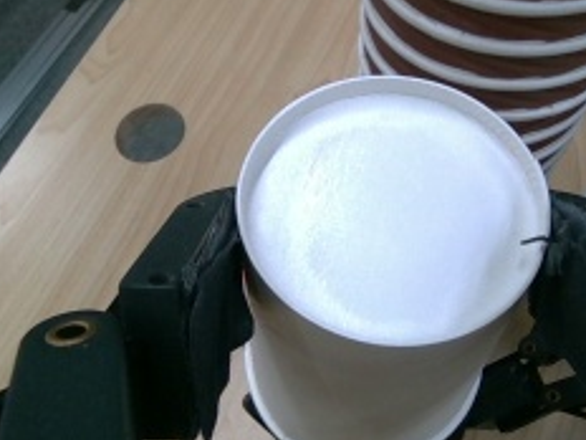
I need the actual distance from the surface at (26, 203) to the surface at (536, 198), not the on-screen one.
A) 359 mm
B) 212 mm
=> A
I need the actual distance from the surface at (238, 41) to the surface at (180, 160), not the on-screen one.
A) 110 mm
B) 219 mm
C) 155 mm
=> A
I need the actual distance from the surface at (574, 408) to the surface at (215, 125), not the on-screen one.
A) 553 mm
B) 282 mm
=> B
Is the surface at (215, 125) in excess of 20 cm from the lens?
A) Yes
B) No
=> A
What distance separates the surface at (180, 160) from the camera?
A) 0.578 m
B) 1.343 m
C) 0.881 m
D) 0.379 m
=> D
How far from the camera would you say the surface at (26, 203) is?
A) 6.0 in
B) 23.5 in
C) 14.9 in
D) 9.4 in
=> C
